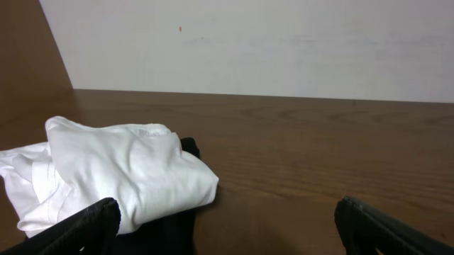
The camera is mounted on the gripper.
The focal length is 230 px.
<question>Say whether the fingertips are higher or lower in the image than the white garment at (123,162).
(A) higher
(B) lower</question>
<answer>B</answer>
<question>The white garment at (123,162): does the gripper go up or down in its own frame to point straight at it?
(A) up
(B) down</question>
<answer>B</answer>
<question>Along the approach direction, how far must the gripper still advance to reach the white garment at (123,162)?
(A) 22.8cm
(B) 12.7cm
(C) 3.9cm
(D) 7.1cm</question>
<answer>B</answer>
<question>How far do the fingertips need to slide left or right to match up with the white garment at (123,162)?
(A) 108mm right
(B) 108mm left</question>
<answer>B</answer>
